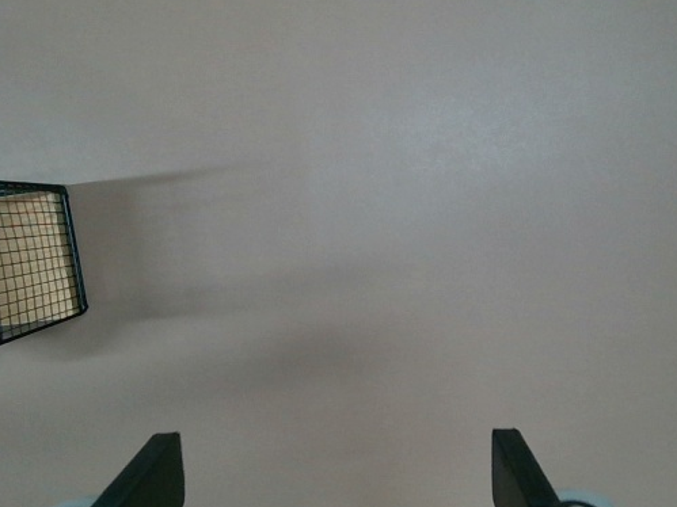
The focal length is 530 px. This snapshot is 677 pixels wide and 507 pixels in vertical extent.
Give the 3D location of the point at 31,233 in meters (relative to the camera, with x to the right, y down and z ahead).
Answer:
(-0.342, -0.022, 0.605)

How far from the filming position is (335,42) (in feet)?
1.960

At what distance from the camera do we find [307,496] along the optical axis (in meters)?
0.664

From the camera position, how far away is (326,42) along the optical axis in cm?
59.9

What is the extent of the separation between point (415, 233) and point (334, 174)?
11.8cm

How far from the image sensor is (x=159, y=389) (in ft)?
2.189

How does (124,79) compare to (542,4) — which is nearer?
(542,4)

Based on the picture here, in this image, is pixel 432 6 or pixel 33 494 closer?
pixel 432 6

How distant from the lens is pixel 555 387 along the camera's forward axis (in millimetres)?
616

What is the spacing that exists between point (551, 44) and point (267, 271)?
41.9 cm

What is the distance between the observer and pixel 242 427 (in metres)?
0.662

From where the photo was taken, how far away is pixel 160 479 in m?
0.137

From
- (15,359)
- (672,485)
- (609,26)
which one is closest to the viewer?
(609,26)

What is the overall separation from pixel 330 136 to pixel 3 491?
0.619 meters

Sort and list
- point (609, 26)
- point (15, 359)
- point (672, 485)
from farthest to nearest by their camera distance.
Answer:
point (15, 359) → point (672, 485) → point (609, 26)

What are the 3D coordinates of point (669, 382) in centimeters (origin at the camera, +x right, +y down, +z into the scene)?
(39.7, 15.6, 60.2)

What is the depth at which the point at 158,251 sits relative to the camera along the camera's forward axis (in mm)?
647

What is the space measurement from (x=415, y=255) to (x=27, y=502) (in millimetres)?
592

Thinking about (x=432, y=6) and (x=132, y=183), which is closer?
(x=432, y=6)

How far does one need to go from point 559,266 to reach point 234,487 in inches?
19.14

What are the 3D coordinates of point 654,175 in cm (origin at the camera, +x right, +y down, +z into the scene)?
(36.4, -9.0, 57.7)

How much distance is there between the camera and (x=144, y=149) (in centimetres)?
63.4

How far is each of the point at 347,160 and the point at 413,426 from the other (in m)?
0.331
